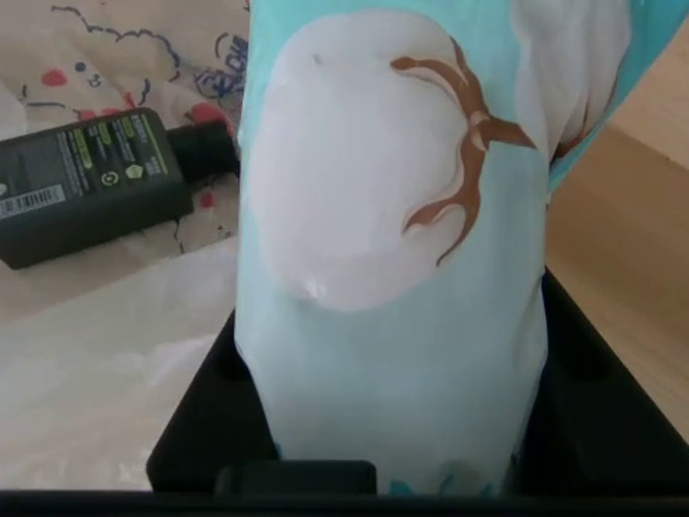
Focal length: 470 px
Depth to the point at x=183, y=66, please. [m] 0.341
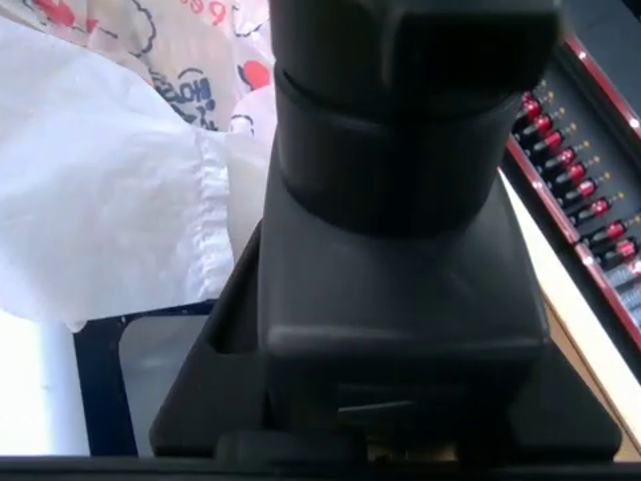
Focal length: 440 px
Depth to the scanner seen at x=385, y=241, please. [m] 0.070
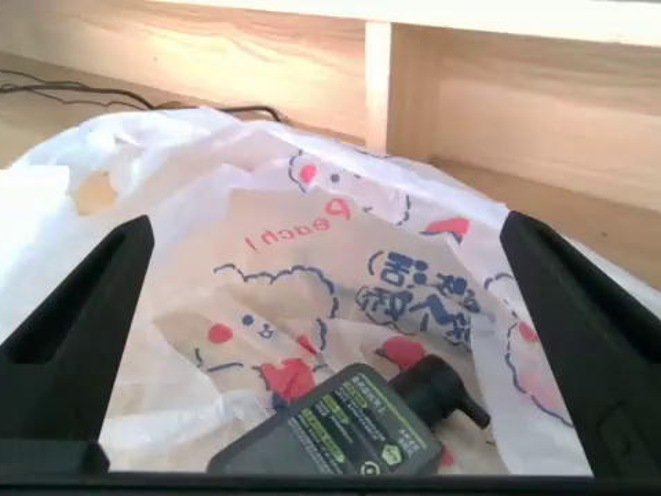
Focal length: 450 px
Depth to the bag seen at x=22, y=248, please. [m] 0.154
